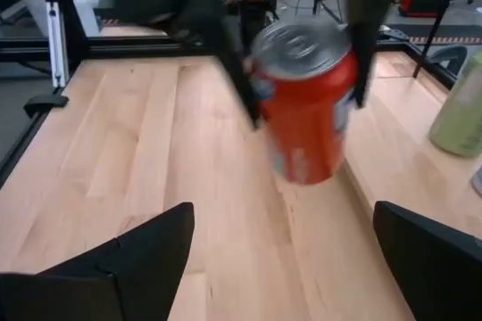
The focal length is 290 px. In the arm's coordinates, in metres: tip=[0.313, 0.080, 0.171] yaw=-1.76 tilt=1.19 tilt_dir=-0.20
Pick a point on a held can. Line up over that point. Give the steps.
Held can: at (303, 98)
Where the gripper would land: below the picture
Offset right in the picture ≈ 0.013 m
Offset up in the picture ≈ 0.076 m
Picture right, in the arm's axes = (cos(yaw), sin(yaw)) = (cos(-1.76), sin(-1.76)) = (-0.188, -0.982)
Picture up, in the arm's axes = (-sin(yaw), cos(yaw)) = (0.982, -0.188)
Move = offset right * picture right + offset up * picture up = 0.013 * (-0.188, -0.982) + 0.076 * (0.982, -0.188) = (0.072, -0.027) m
Target = tip + move = (0.313, 0.080) + (0.072, -0.027) = (0.385, 0.053) m
Distance to move = sqrt(0.072^2 + (-0.027)^2) = 0.077 m
Lined up already (within 0.02 m)? 0.077 >= 0.02, so no
